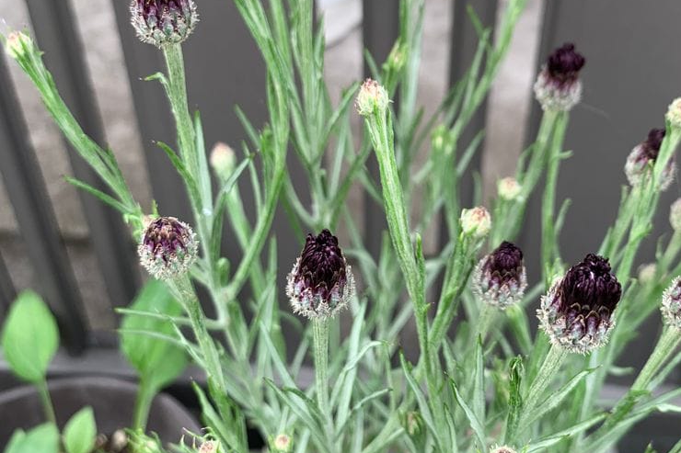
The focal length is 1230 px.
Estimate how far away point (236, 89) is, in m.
0.449
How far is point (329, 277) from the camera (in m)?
0.285
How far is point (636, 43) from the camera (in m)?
0.431
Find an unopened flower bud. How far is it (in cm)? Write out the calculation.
Pixel: (581, 305)
Edge pixels: (561, 346), (604, 257)
Span in pixels = sqrt((604 - 561)^2 + (346 - 257)^2) = 99 px
Physical span: about 2.2 cm
Distance from the camera = focal length * physical span / span in pixels = 1230 * 2.2 / 99 = 27.3 cm
